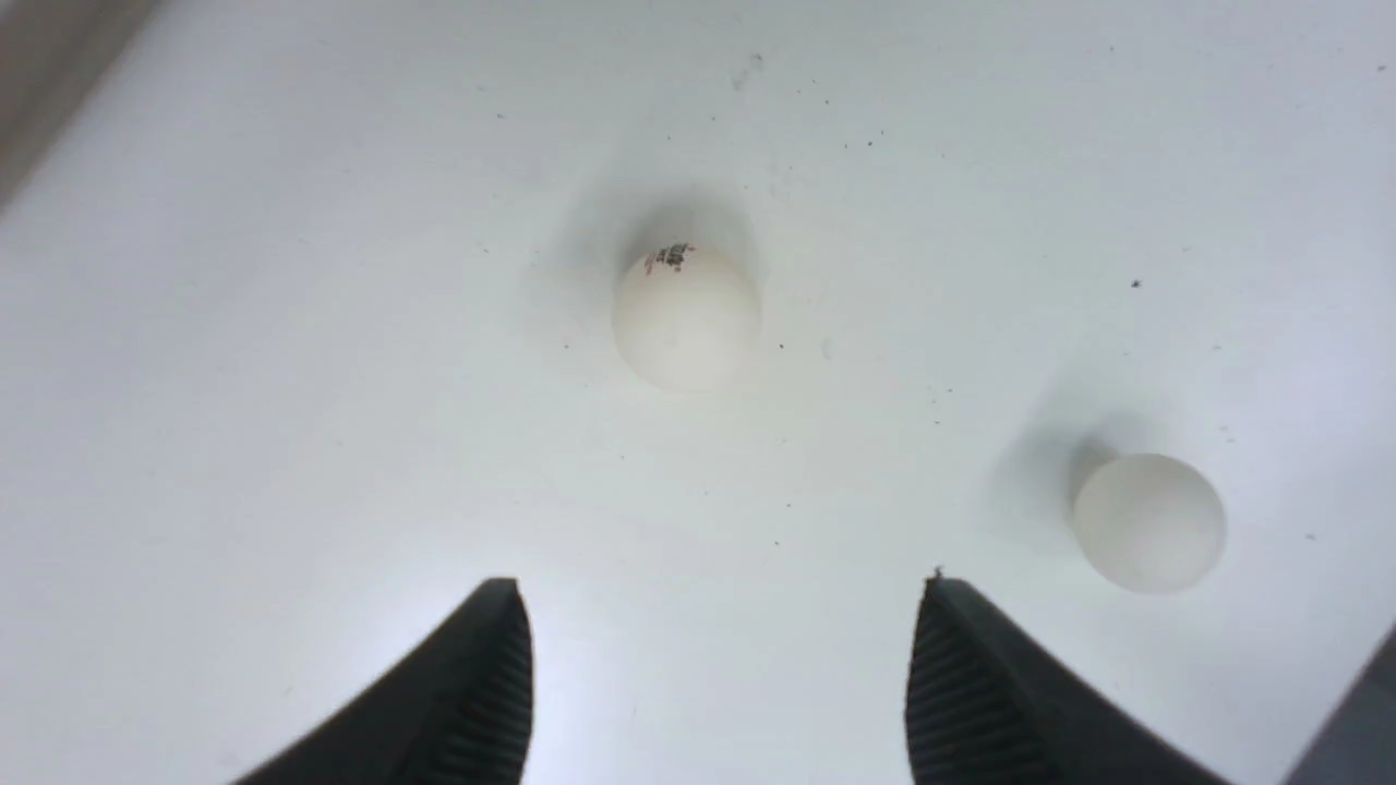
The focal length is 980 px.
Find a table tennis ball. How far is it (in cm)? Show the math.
Location: (1146, 519)
Edge pixels: (1148, 455), (1148, 593)
Apparent size = 593 - 455 = 138 px
Real size ~ 3.9 cm
Depth = focal length * real size / apparent size = 980 * 3.9 / 138 = 27.7 cm
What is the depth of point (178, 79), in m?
0.256
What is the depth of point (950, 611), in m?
0.104
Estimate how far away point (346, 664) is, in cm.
27.0
